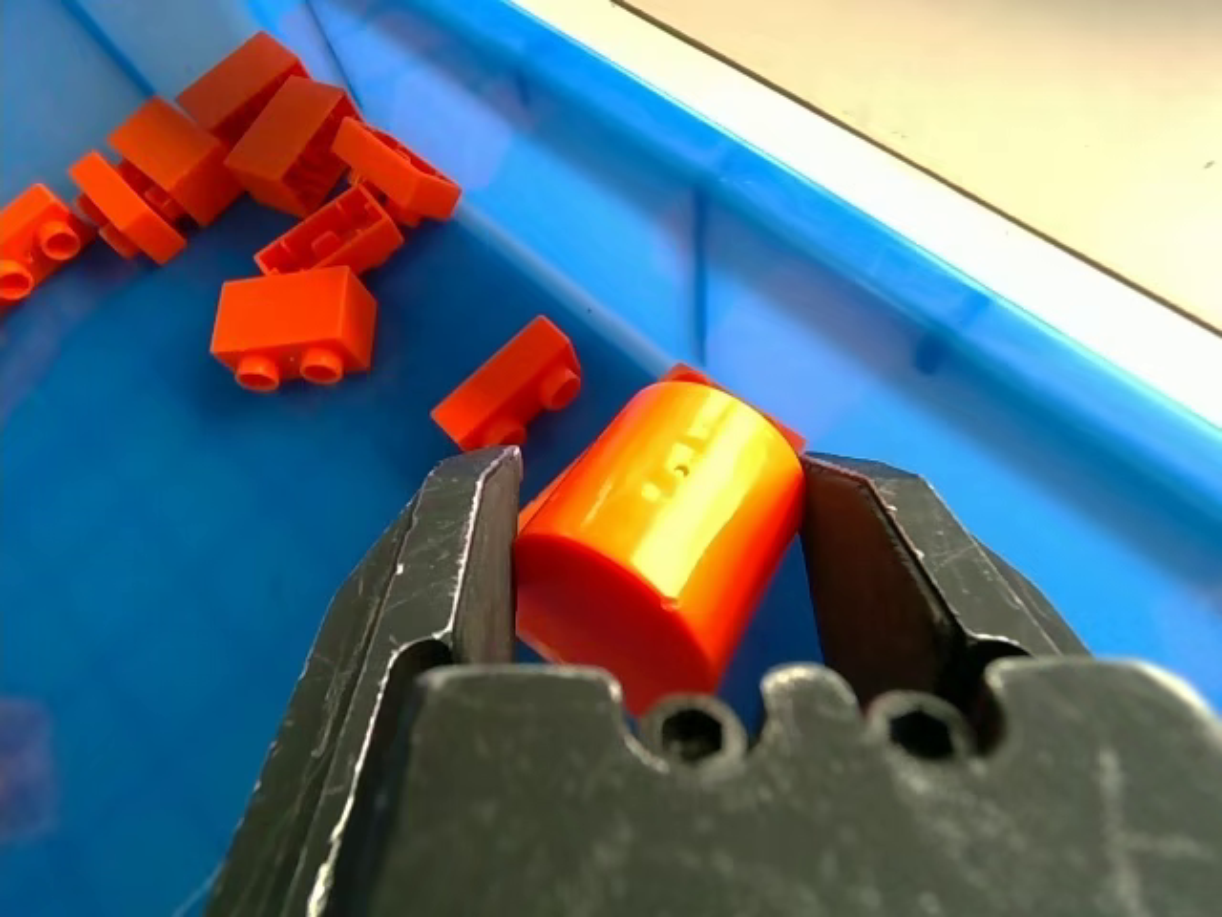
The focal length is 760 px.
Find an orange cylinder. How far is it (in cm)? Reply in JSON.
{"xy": [659, 526], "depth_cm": 8.8}
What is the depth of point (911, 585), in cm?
6.8
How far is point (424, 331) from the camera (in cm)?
18.2
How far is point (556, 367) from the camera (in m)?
0.159
